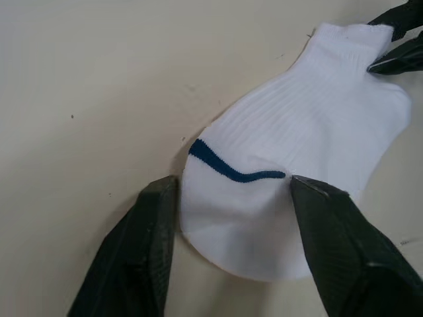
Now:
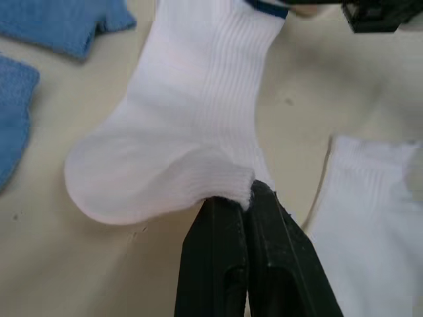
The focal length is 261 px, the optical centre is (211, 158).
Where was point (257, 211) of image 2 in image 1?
on the gripper
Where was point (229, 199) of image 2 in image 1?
moved
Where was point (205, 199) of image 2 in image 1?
on the gripper
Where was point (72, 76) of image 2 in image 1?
out of view
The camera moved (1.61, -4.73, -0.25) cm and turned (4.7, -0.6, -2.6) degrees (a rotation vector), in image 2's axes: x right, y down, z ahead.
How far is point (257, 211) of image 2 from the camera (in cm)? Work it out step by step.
Same point in image 1: it moves with the camera, so can't triangulate
Depth by eye ≈ 6.8 cm
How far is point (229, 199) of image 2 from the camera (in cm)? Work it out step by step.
Same point in image 1: it moved, so can't triangulate
Depth by eye ≈ 7.1 cm
